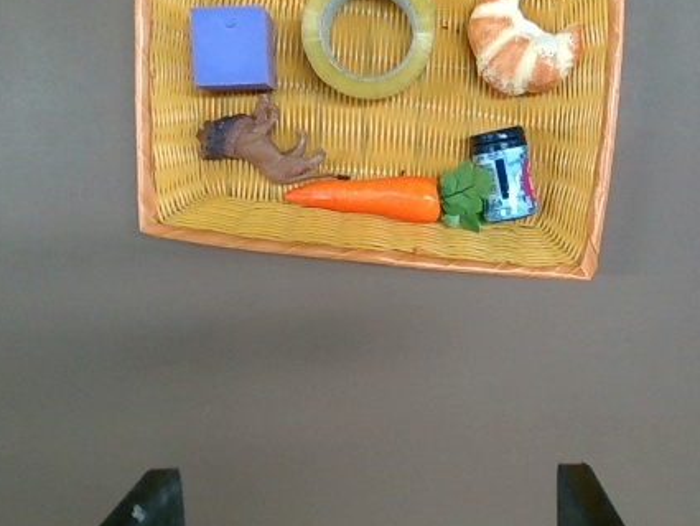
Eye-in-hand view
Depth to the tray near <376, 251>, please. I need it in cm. 54.5
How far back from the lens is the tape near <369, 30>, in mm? 572
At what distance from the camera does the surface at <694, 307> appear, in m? 0.585
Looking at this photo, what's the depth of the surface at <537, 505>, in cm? 63.1
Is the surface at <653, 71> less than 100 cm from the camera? yes
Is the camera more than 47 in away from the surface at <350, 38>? no
